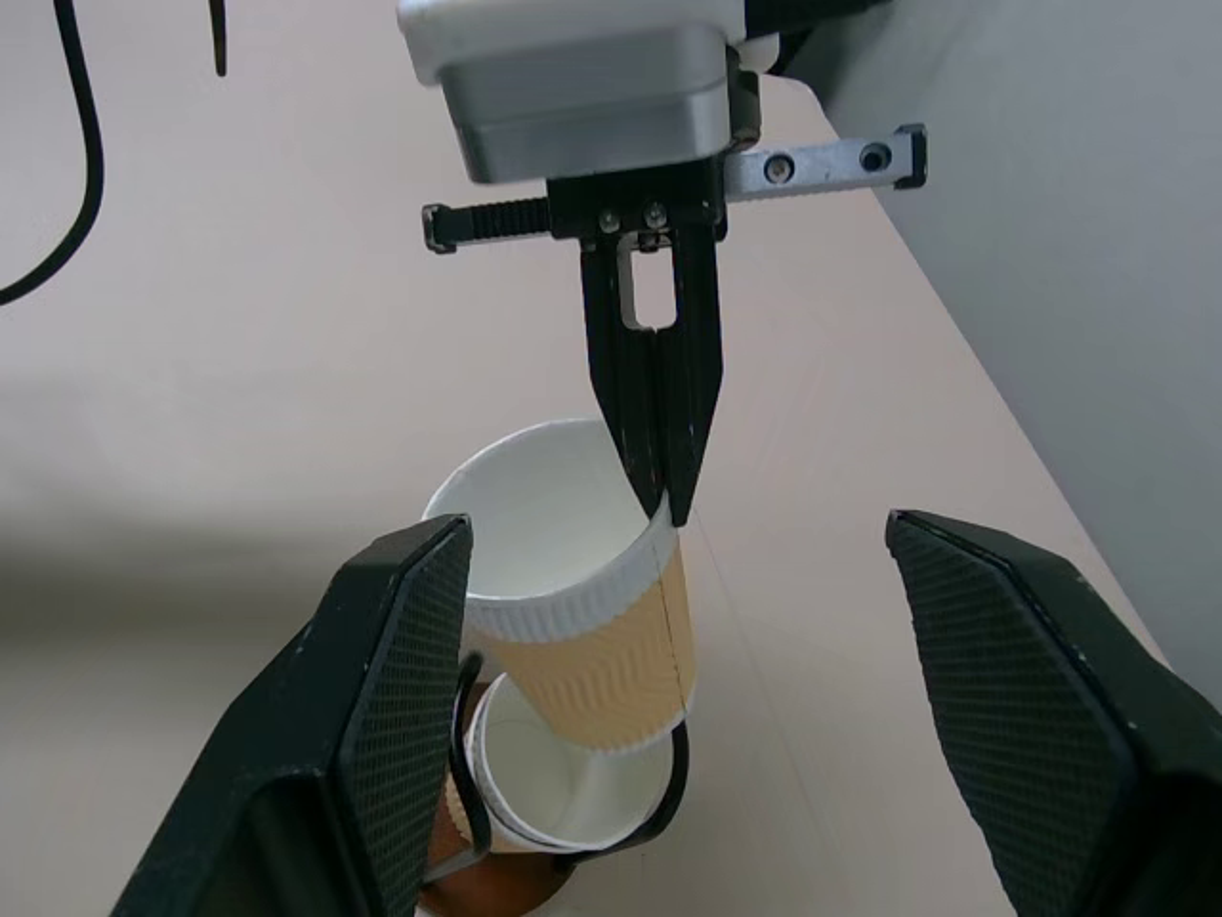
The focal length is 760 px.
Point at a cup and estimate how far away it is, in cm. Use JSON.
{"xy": [575, 587], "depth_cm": 18.3}
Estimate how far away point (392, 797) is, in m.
0.07
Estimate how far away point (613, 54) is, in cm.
9.7
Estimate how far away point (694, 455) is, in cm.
17.9
